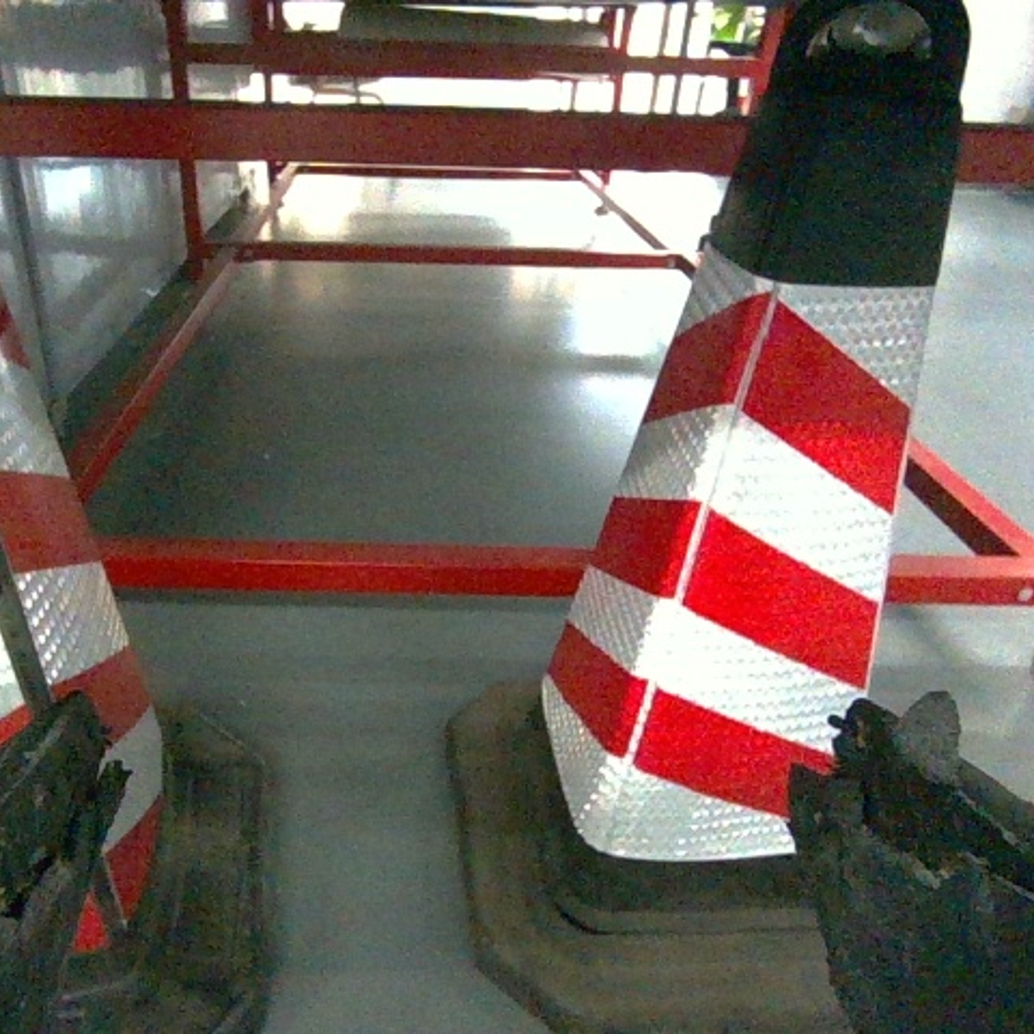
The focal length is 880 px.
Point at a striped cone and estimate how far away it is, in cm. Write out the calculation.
Position in the image: (722, 619)
Opposite edges: (611, 512), (880, 611)
Size in the image = √((880 - 611)² + (611 - 512)²) = 287 px
Real size ≈ 18.6 cm
Distance = focal length × real size / size in the image = 880 × 18.6 / 287 = 57.0 cm
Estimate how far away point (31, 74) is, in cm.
116.6
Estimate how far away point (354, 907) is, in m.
0.703
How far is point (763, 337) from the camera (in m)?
0.486
